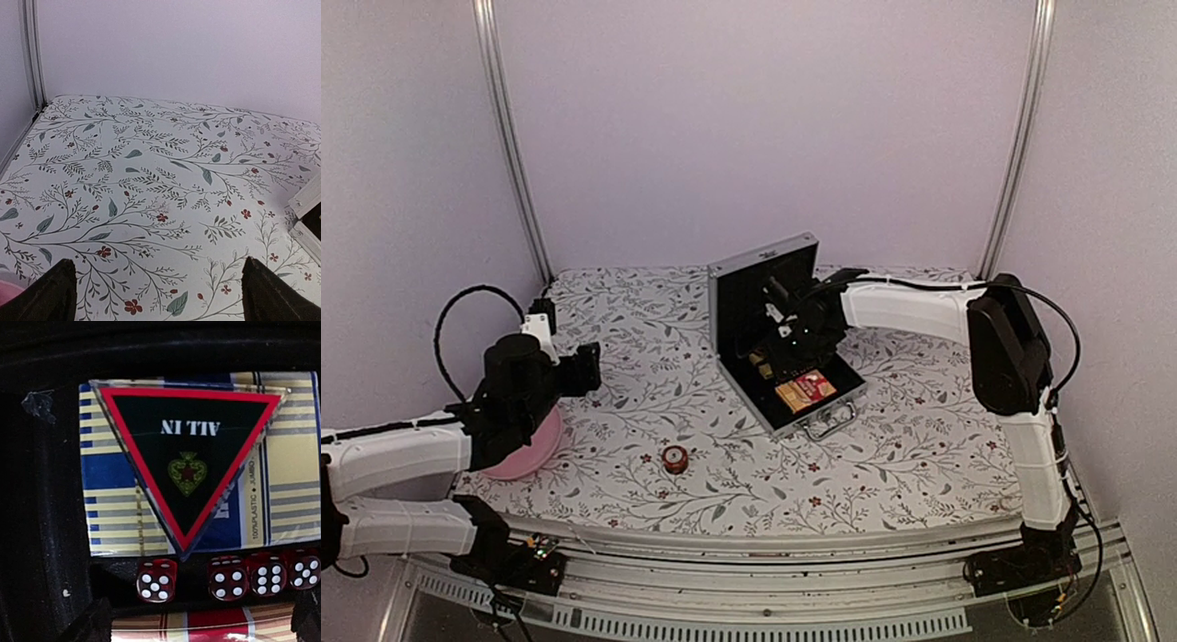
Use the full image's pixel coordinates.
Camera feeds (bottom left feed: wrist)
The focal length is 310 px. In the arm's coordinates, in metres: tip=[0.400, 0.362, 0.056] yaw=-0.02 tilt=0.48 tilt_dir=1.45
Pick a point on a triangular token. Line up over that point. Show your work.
Triangular token: pixel (188, 461)
Spot straight below the gripper: (199, 579)
Offset right in the picture ≈ -0.003 m
Offset up in the picture ≈ 0.051 m
Picture right, in the arm's axes = (cos(yaw), sin(yaw)) = (cos(-0.02), sin(-0.02)) = (1.000, -0.020)
Picture up, in the arm's axes = (-sin(yaw), cos(yaw)) = (0.020, 1.000)
Move = offset right * picture right + offset up * picture up = -0.003 * (1.000, -0.020) + 0.051 * (0.020, 1.000) = (-0.002, 0.051) m
Goal = tip + move = (0.400, 0.362) + (-0.002, 0.051) = (0.398, 0.413) m
Length of the move = sqrt((-0.002)^2 + 0.051^2) = 0.051 m
Already lined up (within 0.02 m)? 0.051 >= 0.02, so no
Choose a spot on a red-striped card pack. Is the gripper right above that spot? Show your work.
Red-striped card pack: pixel (180, 630)
Spot straight below the gripper: (199, 579)
Offset right in the picture ≈ -0.009 m
Offset up in the picture ≈ -0.015 m
Picture right, in the arm's axes = (cos(yaw), sin(yaw)) = (cos(-0.02), sin(-0.02)) = (1.000, -0.020)
Picture up, in the arm's axes = (-sin(yaw), cos(yaw)) = (0.020, 1.000)
Move = offset right * picture right + offset up * picture up = -0.009 * (1.000, -0.020) + (-0.015) * (0.020, 1.000) = (-0.009, -0.015) m
Goal = tip + move = (0.400, 0.362) + (-0.009, -0.015) = (0.391, 0.347) m
Length of the move = sqrt((-0.009)^2 + (-0.015)^2) = 0.017 m
Lined up (within 0.02 m)? 0.017 < 0.02, so yes
